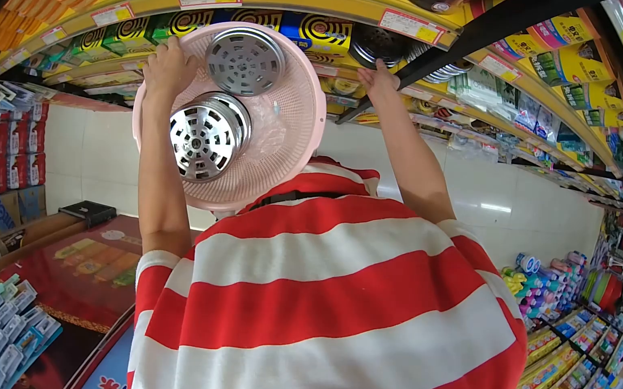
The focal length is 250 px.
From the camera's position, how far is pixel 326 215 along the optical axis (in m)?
0.27

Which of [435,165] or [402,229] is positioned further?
[435,165]

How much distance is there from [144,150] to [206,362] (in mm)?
267

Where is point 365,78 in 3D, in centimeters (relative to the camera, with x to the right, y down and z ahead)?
(11.8, -24.9, 48.5)

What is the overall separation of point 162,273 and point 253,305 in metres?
0.12

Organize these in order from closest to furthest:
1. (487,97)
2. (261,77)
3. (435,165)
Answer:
1. (435,165)
2. (261,77)
3. (487,97)

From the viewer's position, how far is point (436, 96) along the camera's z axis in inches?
21.73

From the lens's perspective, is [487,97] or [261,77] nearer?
[261,77]

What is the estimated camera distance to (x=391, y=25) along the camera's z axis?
0.899 ft

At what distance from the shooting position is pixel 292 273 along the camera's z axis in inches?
8.37

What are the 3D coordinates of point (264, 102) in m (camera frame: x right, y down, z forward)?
(-0.091, -0.179, 0.456)

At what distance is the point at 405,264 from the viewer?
0.656 ft

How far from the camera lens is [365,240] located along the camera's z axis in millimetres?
230

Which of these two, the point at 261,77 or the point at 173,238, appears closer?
the point at 173,238

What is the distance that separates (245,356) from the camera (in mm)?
148

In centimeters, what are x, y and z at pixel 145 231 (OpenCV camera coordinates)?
(-21.8, 4.8, 27.1)

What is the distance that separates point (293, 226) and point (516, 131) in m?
0.76

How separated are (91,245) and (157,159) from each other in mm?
1059

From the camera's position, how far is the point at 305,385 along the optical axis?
0.414 ft

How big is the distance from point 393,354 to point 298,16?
1.705 ft

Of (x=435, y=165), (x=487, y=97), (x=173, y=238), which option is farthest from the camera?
(x=487, y=97)

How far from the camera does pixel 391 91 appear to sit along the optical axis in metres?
0.40

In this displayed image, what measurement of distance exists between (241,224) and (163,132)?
0.16 metres
